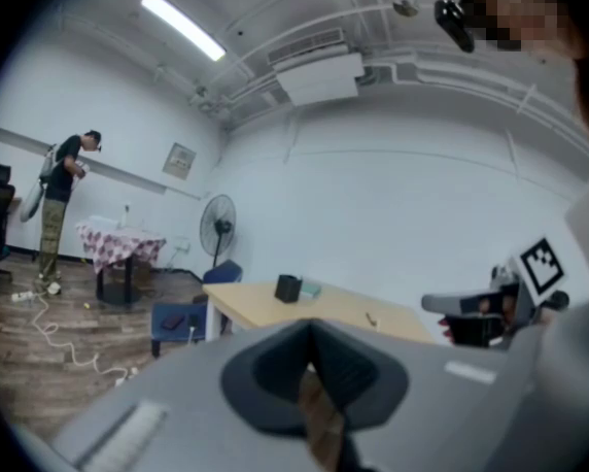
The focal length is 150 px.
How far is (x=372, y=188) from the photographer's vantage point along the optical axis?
1.28 m

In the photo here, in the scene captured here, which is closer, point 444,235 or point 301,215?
point 444,235

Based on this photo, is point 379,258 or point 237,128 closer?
point 379,258

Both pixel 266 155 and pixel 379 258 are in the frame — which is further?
pixel 266 155

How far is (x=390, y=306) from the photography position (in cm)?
89.8

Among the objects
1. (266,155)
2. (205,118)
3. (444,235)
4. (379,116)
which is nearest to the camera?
(444,235)

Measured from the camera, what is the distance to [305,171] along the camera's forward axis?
1690 millimetres

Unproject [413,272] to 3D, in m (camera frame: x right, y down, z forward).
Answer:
(0.914, 0.280, 0.984)

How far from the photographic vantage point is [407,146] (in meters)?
1.16

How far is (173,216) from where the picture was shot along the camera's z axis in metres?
2.35

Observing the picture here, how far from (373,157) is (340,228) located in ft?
2.60

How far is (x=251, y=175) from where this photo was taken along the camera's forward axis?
85.17 inches

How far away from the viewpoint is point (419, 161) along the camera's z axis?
108.2 cm

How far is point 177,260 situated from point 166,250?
0.28m

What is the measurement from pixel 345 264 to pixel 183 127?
10.694 feet

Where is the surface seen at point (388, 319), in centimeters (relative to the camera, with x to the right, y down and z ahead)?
(47.9, 43.4, 65.2)

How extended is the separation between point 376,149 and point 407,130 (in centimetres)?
41.8

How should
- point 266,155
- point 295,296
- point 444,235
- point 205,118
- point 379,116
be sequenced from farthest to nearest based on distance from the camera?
point 205,118
point 266,155
point 379,116
point 444,235
point 295,296

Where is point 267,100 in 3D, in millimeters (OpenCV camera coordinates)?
(-473, -2167, 2040)

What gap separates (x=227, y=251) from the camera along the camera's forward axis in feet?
6.96

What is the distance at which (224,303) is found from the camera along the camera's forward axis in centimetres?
53.7

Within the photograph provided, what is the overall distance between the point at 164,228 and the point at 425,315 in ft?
11.71

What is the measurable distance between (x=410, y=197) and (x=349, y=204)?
0.54 metres
